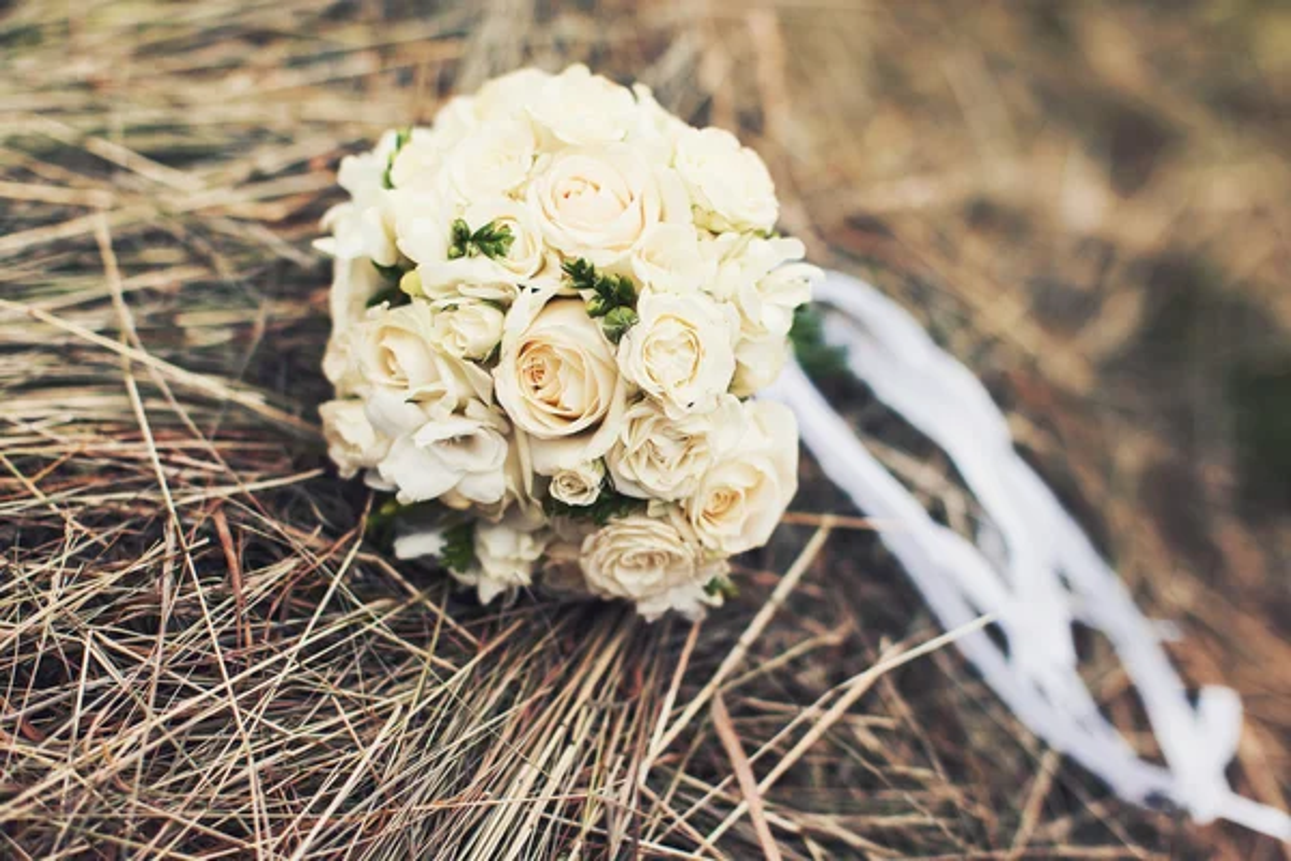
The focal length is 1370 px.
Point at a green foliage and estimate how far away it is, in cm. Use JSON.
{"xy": [605, 298], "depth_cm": 50.6}
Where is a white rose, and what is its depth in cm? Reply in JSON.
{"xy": [558, 382], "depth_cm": 50.5}
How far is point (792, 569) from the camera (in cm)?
66.7
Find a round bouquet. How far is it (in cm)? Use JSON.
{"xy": [566, 343], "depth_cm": 49.9}
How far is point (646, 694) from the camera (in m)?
0.601
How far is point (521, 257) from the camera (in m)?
0.511
